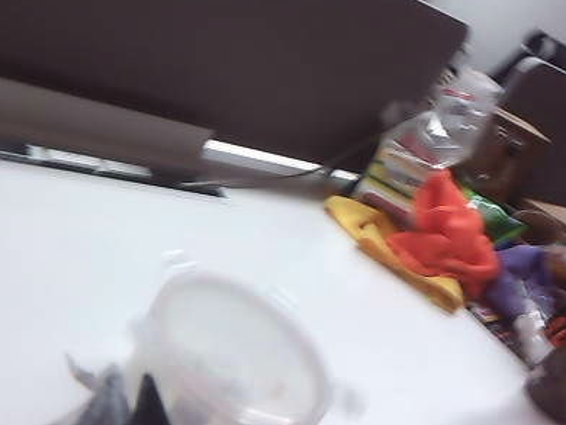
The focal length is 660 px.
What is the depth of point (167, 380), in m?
0.49
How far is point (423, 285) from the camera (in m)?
0.97
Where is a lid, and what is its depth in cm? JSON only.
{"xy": [240, 354], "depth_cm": 55.1}
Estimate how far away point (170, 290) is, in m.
0.54
